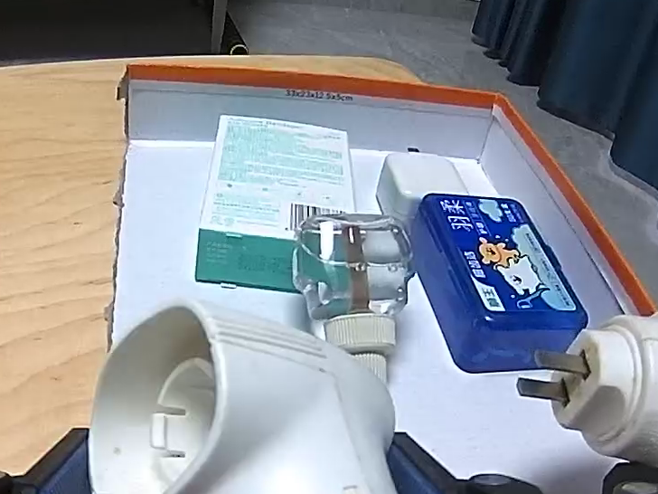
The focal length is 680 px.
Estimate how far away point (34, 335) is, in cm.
27.7
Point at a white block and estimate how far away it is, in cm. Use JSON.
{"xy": [425, 185], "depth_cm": 33.6}
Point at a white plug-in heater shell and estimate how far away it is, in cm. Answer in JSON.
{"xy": [244, 451], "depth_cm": 10.8}
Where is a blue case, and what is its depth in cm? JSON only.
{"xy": [502, 280], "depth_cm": 28.0}
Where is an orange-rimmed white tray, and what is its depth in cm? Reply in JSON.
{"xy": [484, 437], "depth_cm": 25.8}
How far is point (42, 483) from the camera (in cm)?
10.8
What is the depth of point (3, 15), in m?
1.457
